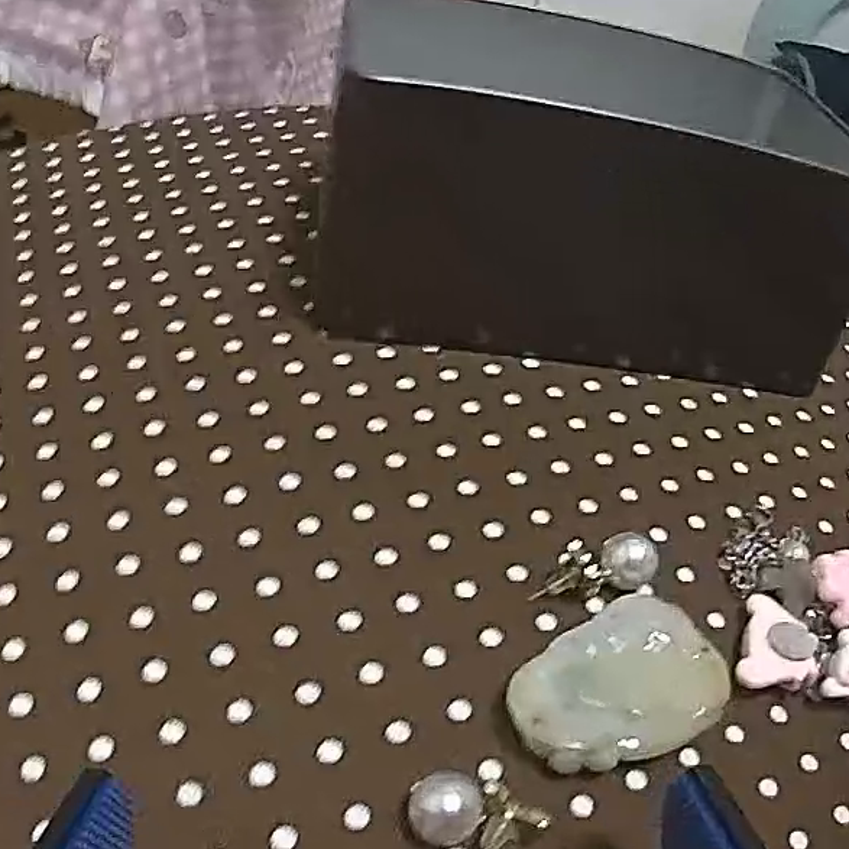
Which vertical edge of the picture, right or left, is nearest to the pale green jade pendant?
right
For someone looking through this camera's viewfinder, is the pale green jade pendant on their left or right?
right
